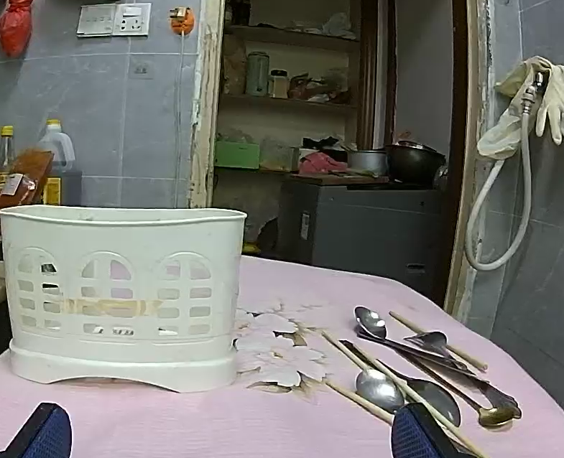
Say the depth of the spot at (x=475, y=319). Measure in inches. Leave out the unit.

44.4

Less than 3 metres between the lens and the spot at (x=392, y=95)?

yes

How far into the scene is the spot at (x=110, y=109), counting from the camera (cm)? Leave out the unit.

93.3

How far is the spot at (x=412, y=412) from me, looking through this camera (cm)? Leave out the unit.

10.3

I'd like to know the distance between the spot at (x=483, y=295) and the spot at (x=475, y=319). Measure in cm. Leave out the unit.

7.2

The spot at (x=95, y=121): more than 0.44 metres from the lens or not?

yes

